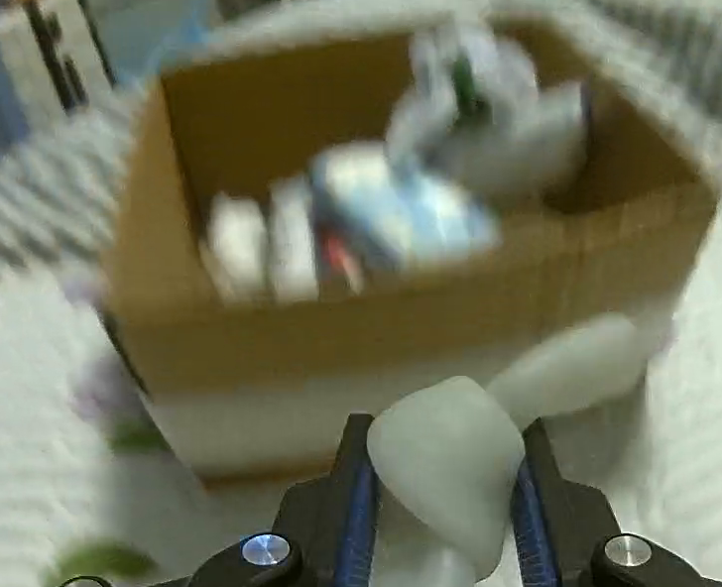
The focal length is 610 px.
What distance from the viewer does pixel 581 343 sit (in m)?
0.120

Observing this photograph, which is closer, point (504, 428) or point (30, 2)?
point (504, 428)

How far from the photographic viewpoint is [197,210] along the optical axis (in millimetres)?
351

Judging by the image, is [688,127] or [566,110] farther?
[688,127]

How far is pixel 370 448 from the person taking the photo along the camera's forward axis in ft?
0.347

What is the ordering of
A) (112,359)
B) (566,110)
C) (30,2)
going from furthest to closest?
(30,2), (112,359), (566,110)

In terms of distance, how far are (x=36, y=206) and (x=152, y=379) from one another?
0.267 metres

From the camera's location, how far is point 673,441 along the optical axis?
0.768 feet

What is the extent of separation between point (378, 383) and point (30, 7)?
156.5cm

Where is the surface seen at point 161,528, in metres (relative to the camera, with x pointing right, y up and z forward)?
(-0.084, -0.096, 0.230)

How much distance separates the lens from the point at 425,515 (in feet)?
0.304

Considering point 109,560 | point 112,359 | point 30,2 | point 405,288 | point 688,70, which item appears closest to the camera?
point 405,288

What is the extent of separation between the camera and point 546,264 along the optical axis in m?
0.188

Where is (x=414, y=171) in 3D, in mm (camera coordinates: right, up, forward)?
(23, 55, 269)

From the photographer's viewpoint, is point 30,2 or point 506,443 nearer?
point 506,443

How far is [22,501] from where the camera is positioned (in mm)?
238

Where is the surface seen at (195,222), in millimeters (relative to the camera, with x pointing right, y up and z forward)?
(-94, 39, 336)

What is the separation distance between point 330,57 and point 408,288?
0.183 metres

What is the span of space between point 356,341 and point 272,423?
50mm

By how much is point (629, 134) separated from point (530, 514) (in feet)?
0.705

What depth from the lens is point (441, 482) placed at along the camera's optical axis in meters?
0.096

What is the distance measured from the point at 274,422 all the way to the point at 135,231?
3.30 inches

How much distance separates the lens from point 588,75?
10.91 inches
